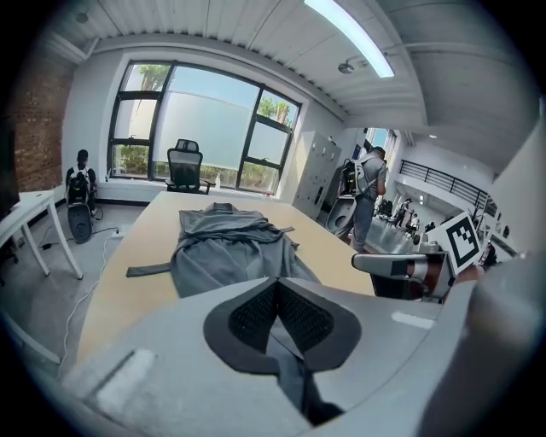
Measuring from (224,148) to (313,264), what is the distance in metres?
2.464

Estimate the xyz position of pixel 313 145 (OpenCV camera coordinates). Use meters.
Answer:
(0.681, -1.221, 2.044)

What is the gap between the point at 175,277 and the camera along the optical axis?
246 millimetres

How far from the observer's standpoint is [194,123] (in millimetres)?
1727

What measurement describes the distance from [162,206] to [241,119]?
7.533ft

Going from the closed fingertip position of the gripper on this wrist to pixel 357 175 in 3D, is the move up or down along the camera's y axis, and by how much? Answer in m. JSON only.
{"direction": "up", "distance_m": 0.488}

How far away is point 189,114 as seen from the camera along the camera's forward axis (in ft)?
5.320

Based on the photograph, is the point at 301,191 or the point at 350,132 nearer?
the point at 301,191

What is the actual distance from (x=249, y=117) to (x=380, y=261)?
9.101ft

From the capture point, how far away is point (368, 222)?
1339 millimetres

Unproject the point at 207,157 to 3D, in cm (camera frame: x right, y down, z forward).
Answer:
(-122.9, -106.3, 209.9)

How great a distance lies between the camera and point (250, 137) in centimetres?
222.1

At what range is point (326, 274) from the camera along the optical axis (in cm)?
41.5

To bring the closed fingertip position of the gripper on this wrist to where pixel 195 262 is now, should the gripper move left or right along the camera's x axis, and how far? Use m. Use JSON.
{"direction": "left", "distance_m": 0.210}

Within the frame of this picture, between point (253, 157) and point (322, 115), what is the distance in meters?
1.764

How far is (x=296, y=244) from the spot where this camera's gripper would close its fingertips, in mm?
407

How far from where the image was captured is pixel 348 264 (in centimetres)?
50.6

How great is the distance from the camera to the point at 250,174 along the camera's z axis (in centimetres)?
258.8

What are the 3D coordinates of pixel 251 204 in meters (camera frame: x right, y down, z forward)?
(-0.159, -0.073, 0.866)

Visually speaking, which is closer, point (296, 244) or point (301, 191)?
point (296, 244)

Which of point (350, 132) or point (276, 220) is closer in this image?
point (276, 220)

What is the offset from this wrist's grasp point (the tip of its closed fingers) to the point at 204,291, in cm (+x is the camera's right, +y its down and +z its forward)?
(-15.7, 10.9, 12.0)

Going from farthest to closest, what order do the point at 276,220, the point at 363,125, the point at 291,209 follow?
the point at 363,125 > the point at 291,209 > the point at 276,220

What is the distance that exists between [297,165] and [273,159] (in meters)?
0.611

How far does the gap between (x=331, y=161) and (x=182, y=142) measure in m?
2.601

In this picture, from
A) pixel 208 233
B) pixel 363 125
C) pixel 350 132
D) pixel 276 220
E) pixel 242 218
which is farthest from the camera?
pixel 350 132

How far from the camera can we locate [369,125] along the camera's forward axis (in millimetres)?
2046
